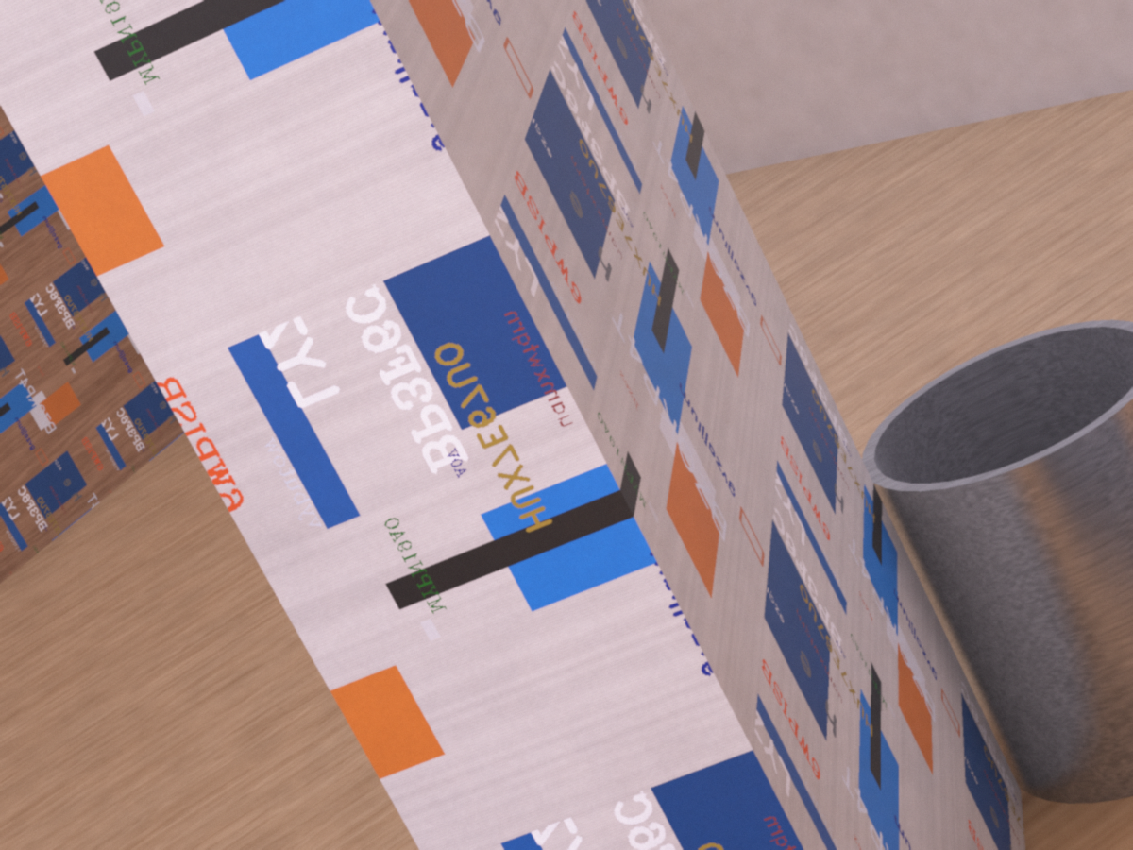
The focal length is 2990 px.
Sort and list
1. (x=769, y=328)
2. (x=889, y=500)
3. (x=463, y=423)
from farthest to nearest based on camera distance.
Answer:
1. (x=889, y=500)
2. (x=769, y=328)
3. (x=463, y=423)

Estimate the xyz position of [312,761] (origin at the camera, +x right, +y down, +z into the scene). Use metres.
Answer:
(-0.263, 0.348, 3.093)

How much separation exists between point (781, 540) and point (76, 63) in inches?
6.69

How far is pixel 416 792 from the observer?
468 millimetres

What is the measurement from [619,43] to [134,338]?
0.16m

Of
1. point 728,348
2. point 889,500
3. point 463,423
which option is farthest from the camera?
point 889,500

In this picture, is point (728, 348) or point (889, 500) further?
point (889, 500)

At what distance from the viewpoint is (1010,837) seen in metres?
0.64

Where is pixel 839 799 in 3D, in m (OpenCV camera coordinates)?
(0.046, 0.063, 0.501)

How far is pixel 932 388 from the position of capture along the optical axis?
2.235 feet

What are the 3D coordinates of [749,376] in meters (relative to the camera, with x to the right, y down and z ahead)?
(0.034, -0.009, 0.564)

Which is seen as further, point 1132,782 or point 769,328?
point 1132,782

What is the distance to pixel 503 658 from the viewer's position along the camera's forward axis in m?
0.46

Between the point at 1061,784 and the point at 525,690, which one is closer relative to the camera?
the point at 525,690

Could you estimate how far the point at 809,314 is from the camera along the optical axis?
11.852 feet

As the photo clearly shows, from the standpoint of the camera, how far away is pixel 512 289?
1.420 ft

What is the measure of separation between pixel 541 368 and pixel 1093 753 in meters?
0.25

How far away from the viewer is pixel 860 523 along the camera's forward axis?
61.3cm

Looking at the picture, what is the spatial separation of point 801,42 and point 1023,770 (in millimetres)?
3479

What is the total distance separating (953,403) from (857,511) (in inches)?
3.06

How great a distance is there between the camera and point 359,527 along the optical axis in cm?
45.1

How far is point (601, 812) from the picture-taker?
46.6cm

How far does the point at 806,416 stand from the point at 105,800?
274.2 cm
